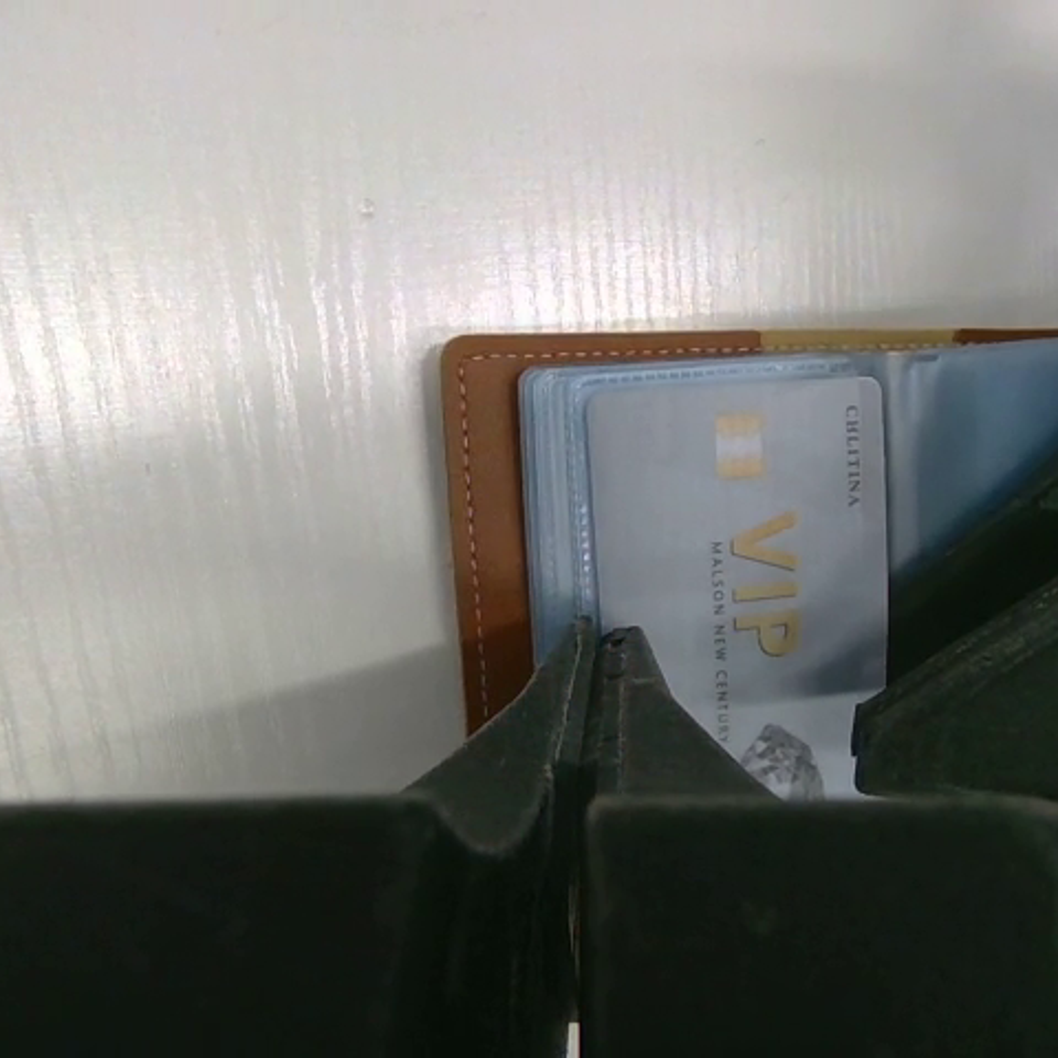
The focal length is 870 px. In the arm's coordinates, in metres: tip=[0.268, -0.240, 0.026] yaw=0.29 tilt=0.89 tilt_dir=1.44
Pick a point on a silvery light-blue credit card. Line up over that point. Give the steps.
Silvery light-blue credit card: at (739, 501)
Where the gripper would land: (585, 635)
Error right in the image ≈ 0.022 m
Error up in the image ≈ 0.025 m
Image right, in the arm's axes = (cos(yaw), sin(yaw)) = (cos(0.29), sin(0.29)) = (0.958, 0.286)
Image up, in the arm's axes = (-sin(yaw), cos(yaw)) = (-0.286, 0.958)
Move = error right × image right + error up × image up = 0.022 × (0.958, 0.286) + 0.025 × (-0.286, 0.958) = (0.014, 0.030) m
New position = tip + move = (0.268, -0.240) + (0.014, 0.030) = (0.282, -0.210) m
Length of the move = √(0.014² + 0.030²) = 0.033 m
Lined up already (within 0.02 m)? 0.033 ≥ 0.02, so no
